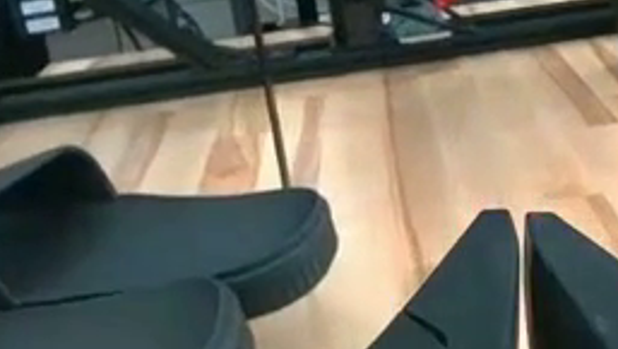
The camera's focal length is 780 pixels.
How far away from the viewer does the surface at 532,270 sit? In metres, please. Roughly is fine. 0.09 metres
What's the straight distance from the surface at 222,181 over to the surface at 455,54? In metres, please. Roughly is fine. 0.29 metres
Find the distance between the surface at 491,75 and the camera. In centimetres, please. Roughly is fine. 67 centimetres
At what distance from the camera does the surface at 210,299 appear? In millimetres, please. 301 millimetres
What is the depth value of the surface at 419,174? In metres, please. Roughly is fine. 0.53 metres
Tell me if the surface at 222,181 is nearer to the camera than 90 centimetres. yes
